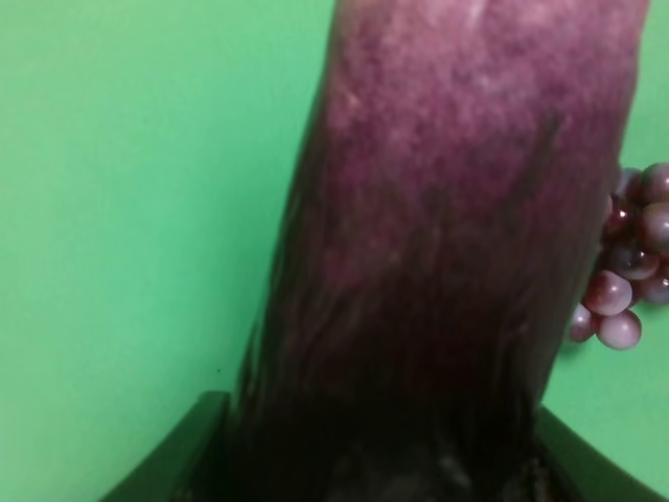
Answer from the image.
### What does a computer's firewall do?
A firewall monitors network traffic and blocks connections that its rules don't allow.

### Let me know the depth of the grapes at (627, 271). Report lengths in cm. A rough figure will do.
approx. 27 cm

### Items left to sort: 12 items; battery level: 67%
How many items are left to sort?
There are 12 items left to sort.

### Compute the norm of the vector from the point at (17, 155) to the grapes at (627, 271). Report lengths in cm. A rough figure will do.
approx. 26 cm

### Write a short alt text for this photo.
A long, dark purple object looms close to the camera above a green surface, with a bunch of reddish grapes partly hidden at the right.

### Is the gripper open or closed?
The gripper looks partly open, with its dark fingers apart on either side of the purple object.

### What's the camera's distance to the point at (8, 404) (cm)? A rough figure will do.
approx. 30 cm

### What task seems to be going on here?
Picking up or moving an eggplant

